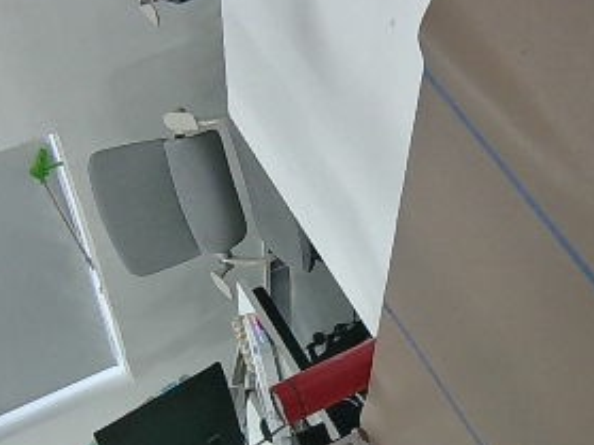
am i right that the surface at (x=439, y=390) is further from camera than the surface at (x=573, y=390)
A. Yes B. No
A

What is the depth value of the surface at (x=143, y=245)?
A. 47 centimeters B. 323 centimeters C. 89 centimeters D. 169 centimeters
B

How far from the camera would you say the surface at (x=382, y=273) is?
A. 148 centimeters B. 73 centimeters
A

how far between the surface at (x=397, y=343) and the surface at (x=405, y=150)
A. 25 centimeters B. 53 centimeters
A

